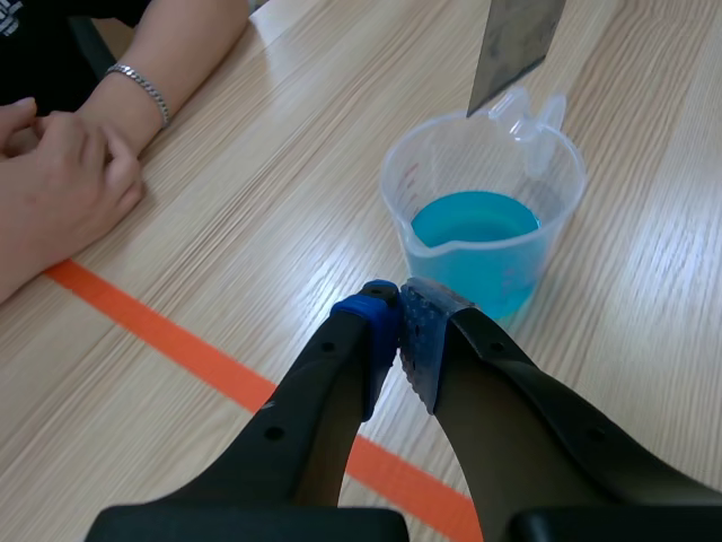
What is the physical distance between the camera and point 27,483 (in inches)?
9.80

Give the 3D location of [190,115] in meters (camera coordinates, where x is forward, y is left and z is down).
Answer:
(0.432, 0.171, -0.161)

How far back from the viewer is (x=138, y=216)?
362mm

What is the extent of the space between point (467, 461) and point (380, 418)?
14.7 centimetres

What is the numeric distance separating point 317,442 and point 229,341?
0.229 m

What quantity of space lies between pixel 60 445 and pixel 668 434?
330 mm

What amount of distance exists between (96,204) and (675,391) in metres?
0.393

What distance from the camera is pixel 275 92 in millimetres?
431

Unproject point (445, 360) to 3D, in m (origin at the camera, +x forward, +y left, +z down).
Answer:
(0.090, -0.016, 0.016)

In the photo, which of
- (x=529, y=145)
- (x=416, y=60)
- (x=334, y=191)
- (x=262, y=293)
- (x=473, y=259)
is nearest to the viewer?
(x=473, y=259)

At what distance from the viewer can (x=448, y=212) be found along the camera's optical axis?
27.2 centimetres

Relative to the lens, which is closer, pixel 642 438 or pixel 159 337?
pixel 642 438

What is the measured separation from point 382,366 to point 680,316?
0.215m

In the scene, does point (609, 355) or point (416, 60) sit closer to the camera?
point (609, 355)

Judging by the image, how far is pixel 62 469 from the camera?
0.821 feet

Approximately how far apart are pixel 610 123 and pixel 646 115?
0.090ft

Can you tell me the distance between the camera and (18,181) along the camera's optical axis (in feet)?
0.970

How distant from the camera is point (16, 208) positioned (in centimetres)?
29.8

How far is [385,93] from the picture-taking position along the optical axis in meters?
0.402

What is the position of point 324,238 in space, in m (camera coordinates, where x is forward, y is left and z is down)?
(0.316, 0.029, -0.029)

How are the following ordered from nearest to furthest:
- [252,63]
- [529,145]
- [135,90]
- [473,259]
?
[473,259]
[529,145]
[135,90]
[252,63]

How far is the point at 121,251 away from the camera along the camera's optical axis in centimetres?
34.3

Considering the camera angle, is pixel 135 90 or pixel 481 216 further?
pixel 135 90
